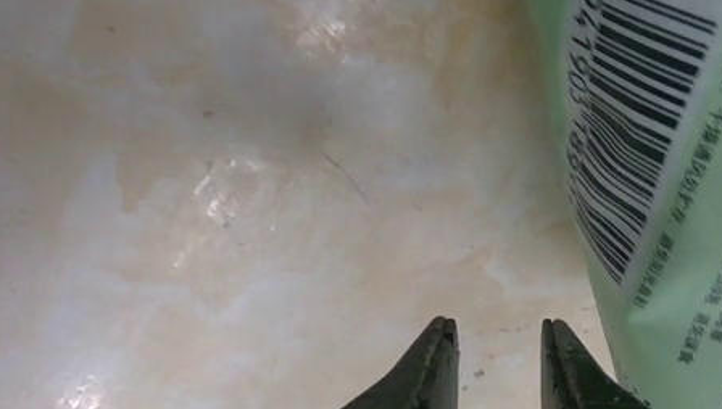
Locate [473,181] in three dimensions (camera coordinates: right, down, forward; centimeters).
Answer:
(3.2, -0.7, 19.8)

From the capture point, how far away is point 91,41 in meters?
0.15

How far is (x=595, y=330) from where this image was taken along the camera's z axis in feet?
0.84

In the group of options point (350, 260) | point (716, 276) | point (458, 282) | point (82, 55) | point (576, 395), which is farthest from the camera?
point (458, 282)

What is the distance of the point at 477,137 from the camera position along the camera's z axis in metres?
0.19

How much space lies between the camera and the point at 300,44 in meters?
0.16

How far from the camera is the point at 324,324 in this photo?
0.20 metres

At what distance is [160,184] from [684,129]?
0.11 m

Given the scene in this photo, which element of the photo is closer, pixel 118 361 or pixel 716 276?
pixel 716 276

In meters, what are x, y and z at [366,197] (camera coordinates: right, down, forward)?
(0.002, -0.002, 0.187)

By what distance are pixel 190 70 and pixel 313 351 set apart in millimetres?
91

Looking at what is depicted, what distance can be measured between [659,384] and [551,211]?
3.14 inches

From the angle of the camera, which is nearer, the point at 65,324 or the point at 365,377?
the point at 65,324

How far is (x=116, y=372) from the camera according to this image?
186 mm

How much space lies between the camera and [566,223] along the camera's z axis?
0.22 m

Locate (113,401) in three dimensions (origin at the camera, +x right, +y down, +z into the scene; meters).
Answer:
(-0.062, 0.051, 0.190)

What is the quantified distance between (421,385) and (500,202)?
0.11 metres

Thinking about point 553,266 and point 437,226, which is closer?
point 437,226

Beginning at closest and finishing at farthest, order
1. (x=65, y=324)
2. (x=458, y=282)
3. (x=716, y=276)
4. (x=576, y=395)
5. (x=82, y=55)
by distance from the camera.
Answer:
(x=576, y=395)
(x=716, y=276)
(x=82, y=55)
(x=65, y=324)
(x=458, y=282)

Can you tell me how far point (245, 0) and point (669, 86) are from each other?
3.42 inches

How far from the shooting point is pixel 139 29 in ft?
0.48

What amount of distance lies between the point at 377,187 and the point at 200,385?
0.07m

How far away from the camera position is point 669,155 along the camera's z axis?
0.12 metres
